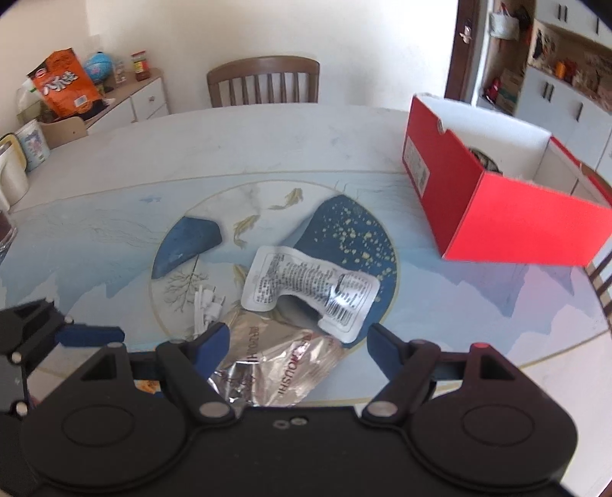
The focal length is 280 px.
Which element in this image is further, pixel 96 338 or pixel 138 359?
pixel 96 338

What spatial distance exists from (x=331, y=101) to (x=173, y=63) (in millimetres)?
724

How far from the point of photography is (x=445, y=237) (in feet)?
0.841

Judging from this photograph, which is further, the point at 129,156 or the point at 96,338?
the point at 129,156

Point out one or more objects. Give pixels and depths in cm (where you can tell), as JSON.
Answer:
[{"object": "white pouch", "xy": [306, 289], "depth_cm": 22.2}, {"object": "silver-gold wrapper", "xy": [275, 363], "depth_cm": 16.2}, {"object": "orange bag", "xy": [65, 86]}]

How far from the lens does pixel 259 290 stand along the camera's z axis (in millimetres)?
234

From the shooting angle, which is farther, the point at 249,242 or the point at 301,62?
the point at 301,62

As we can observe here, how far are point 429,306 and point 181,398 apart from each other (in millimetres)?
224

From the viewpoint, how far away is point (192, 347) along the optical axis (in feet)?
0.327

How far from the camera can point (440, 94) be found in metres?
1.037

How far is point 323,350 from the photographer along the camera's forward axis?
18.4 cm

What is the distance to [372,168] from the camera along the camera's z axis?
1.229 ft

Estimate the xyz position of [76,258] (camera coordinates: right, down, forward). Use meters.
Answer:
(-0.273, -0.004, 0.274)

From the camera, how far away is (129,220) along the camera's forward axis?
31.4 cm

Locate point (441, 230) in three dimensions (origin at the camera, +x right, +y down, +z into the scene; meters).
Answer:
(0.147, -0.032, 0.266)

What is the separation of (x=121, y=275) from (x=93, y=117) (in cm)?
69.3

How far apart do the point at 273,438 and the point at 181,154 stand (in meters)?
0.463

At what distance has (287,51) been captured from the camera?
3.053 ft
